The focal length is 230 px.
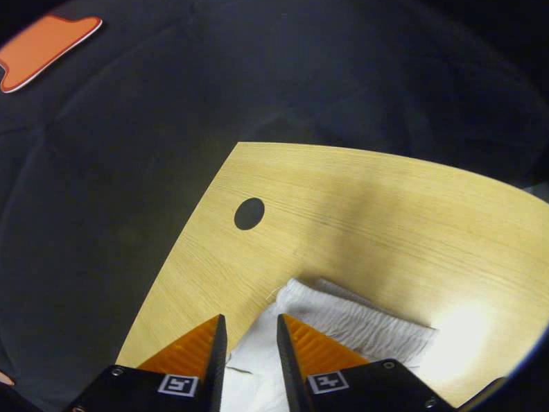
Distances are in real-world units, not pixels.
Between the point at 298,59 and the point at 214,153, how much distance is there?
0.317 metres

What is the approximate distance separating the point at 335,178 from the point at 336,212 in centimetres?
5.7

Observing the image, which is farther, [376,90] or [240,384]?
[376,90]

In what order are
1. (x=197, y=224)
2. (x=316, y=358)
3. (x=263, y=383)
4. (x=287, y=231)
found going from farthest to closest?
(x=197, y=224)
(x=287, y=231)
(x=263, y=383)
(x=316, y=358)

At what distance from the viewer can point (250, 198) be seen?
339 millimetres

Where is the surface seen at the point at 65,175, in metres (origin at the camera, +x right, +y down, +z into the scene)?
(-0.332, -0.069, 0.237)

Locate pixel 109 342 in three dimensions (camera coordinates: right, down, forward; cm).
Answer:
(-34.0, 32.6, 28.2)

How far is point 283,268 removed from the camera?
24.5 centimetres

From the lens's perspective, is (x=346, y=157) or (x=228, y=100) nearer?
(x=346, y=157)

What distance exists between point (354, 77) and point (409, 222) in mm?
419

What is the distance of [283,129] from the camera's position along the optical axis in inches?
19.76

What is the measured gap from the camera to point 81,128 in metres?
0.233

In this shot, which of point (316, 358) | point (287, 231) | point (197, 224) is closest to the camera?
point (316, 358)

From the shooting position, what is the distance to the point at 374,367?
2.47 inches

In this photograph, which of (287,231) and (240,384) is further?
(287,231)

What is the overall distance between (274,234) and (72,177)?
0.343m

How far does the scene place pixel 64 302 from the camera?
229mm

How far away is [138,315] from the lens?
322 mm

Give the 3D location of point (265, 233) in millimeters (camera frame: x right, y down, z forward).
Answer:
(-12, 40, 287)

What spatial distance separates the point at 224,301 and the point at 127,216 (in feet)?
0.794

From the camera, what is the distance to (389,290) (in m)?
0.175

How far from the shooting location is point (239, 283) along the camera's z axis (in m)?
0.260

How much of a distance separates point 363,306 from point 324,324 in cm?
4.0
